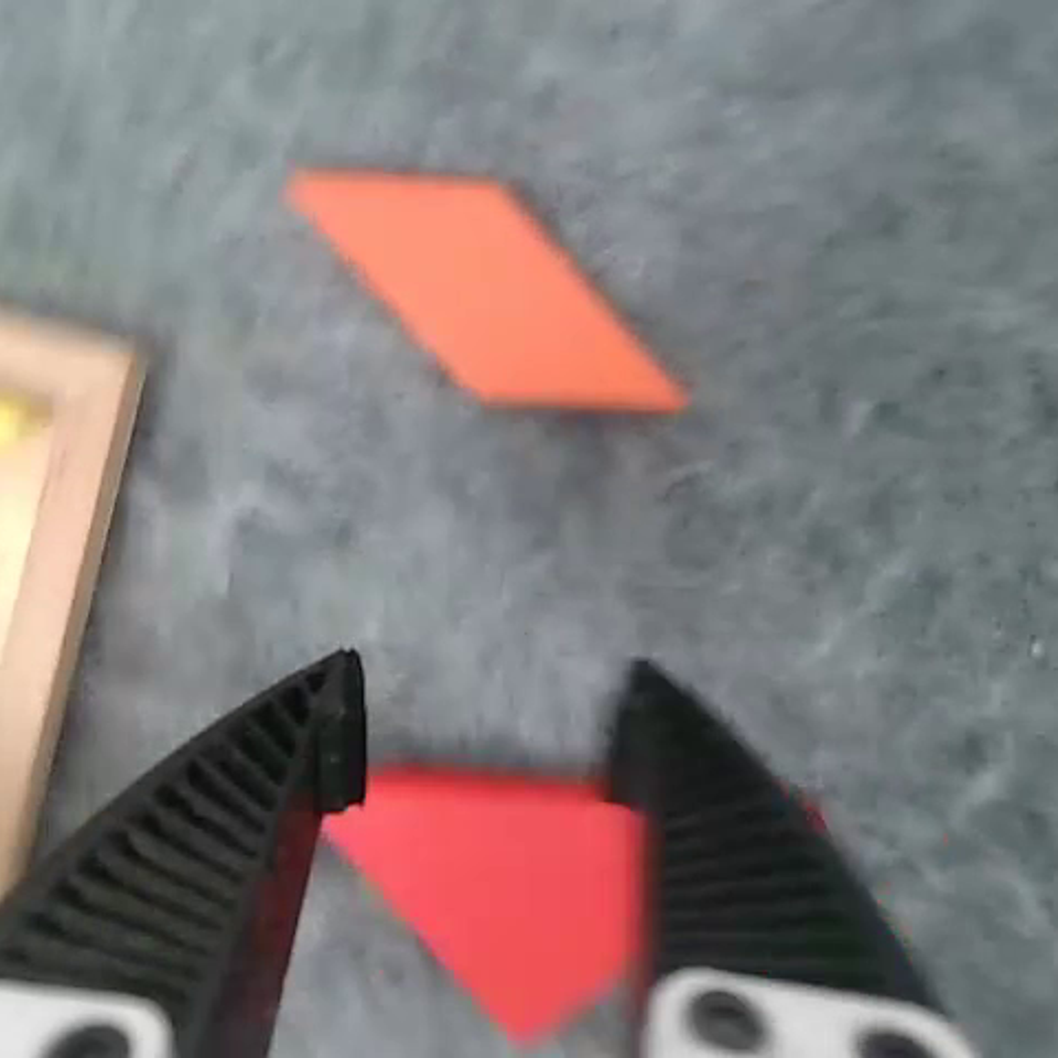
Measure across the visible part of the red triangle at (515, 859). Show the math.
True span: about 4.1 cm
Edges: (426, 944), (594, 785)
Span in the image = sqrt((594 - 426)^2 + (944 - 785)^2) = 231 px
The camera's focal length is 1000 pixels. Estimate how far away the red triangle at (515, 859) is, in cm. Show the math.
Distance = focal length * true span / span in the image = 1000 * 4.1 / 231 = 17.7 cm
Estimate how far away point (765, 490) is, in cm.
17.4
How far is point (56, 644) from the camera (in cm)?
17.2
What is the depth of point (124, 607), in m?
0.178
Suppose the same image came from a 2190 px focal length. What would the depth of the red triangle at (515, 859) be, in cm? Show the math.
Distance = focal length * true span / span in the image = 2190 * 4.1 / 231 = 38.9 cm
